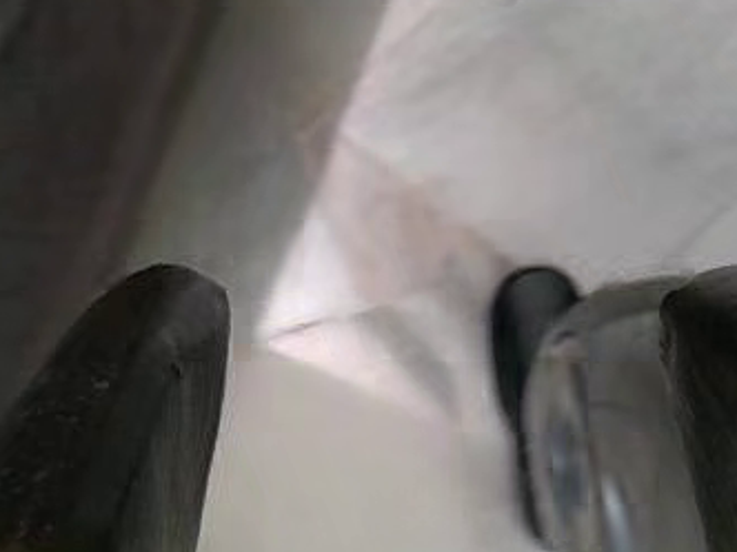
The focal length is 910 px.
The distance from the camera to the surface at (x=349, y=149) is 24.9 inches.
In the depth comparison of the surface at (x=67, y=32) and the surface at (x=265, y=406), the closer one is the surface at (x=67, y=32).
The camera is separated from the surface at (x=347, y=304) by 25.0 inches.
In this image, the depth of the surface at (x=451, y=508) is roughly 24.9 inches.
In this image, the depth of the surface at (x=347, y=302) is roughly 25.0 inches.
